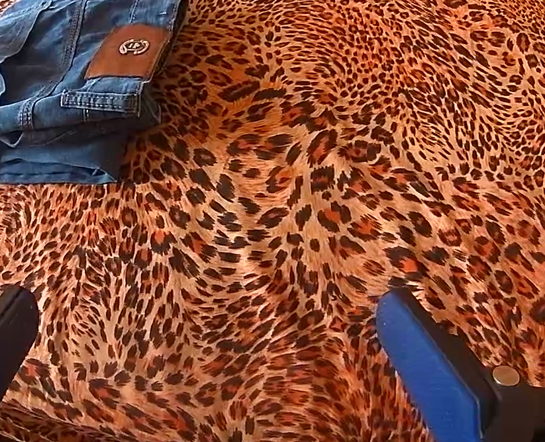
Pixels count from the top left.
**Question:** Depth reading at the point at <216, 172> in centimetres?
**Answer:** Roughly 30.2 cm

**Question:** Estimate, in the real 3D scene, the distance from the point at <68, 59> to the point at <418, 269>. In centimetres, please.
**Answer:** Roughly 33.4 cm

**Question:** Between the point at <193, 227> and the point at <236, 413>, what's the distance in centimetres?
**Answer:** Roughly 13.2 cm

**Question:** Range to the point at <193, 227> in centimetres?
**Answer:** Roughly 28.3 cm

**Question:** I'd like the distance from the camera to the point at <236, 413>. In centimetres, please.
**Answer:** Roughly 23.2 cm

**Question:** I'm checking: the point at <68, 59> further than 60 cm from the camera? (Y/N)
**Answer:** N

